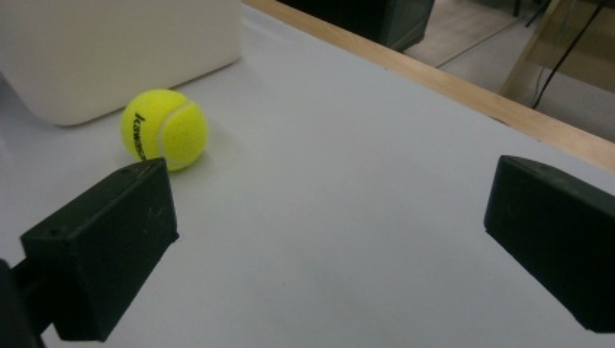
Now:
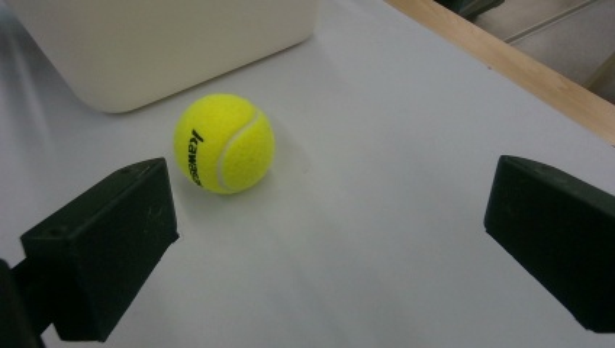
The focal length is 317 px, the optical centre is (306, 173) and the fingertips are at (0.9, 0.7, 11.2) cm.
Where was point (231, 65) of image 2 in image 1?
[171, 82]
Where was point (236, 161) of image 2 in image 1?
[173, 135]
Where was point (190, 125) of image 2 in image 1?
[133, 110]
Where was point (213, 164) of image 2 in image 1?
[154, 138]
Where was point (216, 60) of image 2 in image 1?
[157, 76]
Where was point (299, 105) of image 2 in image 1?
[232, 107]
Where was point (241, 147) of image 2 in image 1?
[177, 123]
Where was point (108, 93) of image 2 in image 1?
[61, 105]
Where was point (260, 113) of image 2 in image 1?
[192, 102]
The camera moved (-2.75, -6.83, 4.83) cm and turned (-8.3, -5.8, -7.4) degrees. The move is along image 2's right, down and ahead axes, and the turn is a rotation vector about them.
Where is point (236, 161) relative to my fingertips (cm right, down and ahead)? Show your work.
In image 1: (173, 135)
Lens distortion: small
With the camera's turn undone = (173, 135) rotated by (8.3, 5.8, 7.4) degrees = (215, 75)
Parallax in y = 75 − 161 = -86 px
Pixels from centre = 75 − 173 = -98 px
Depth = (focal length × move down − pixels from centre × move ahead) / parallax = (317 × (-6.83) − (-98) × 4.83) / (-86) = (-2165.11 − (-473.34)) / (-86) = -1691.77 / (-86) = 19.7 cm
Right of the camera = (x − centre x) × depth / focal length = (236 − 306) × 19.7 / 317 = -4.4 cm
Down from the camera = (y − centre y) × depth / focal length = (161 − 173) × 19.7 / 317 = -0.7 cm
Offset = (right, down, depth) − fingertips = (-4.4, -0.7, 19.7) − (0.9, 0.7, 11.2) = (-5.3, -1.4, 8.5) cm
If I closed now, would that point be between the fingertips? no
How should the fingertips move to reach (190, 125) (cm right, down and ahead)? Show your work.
In image 1: (133, 110)
Lens distortion: small
With the camera's turn undone = (133, 110) rotated by (8.3, 5.8, 7.4) degrees = (178, 45)
Parallax in y = 45 − 125 = -80 px
Pixels from centre = 45 − 173 = -128 px
Depth = (focal length × move down − pixels from centre × move ahead) / parallax = (317 × (-6.83) − (-128) × 4.83) / (-80) = (-2165.11 − (-618.24)) / (-80) = -1546.87 / (-80) = 19.3 cm
Right of the camera = (x − centre x) × depth / focal length = (190 − 306) × 19.3 / 317 = -7.1 cm
Down from the camera = (y − centre y) × depth / focal length = (125 − 173) × 19.3 / 317 = -2.9 cm
Offset = (right, down, depth) − fingertips = (-7.1, -2.9, 19.3) − (0.9, 0.7, 11.2) = (-8.0, -3.6, 8.1) cm
If I closed now, would that point be between the fingertips? no
